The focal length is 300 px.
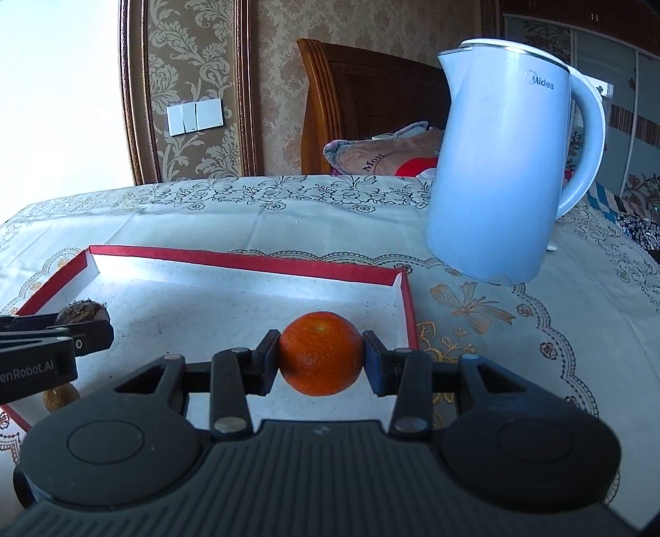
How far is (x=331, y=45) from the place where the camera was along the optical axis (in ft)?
3.273

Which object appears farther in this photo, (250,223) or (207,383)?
(250,223)

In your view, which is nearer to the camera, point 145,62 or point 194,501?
point 194,501

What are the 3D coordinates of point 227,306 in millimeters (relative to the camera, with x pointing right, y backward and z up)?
(-74, -238, -37)

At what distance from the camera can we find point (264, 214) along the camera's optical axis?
0.392m

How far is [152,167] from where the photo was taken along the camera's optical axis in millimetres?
759

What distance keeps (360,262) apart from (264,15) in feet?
3.322

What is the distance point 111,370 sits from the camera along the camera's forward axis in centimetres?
17.7

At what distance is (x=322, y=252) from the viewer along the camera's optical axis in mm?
315

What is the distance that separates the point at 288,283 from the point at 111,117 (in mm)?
786

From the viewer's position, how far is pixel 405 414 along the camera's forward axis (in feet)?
0.198

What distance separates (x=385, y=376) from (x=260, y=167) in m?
1.080

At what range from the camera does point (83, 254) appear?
25.2 centimetres

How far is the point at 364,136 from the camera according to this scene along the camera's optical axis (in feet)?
3.874

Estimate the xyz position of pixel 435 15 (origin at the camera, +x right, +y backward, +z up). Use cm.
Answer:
(72.2, -137.4, 154.0)

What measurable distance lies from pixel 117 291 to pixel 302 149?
3.314ft

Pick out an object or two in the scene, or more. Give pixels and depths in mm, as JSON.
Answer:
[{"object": "desk", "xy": [288, 223], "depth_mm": 368}]

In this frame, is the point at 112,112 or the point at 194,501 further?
the point at 112,112
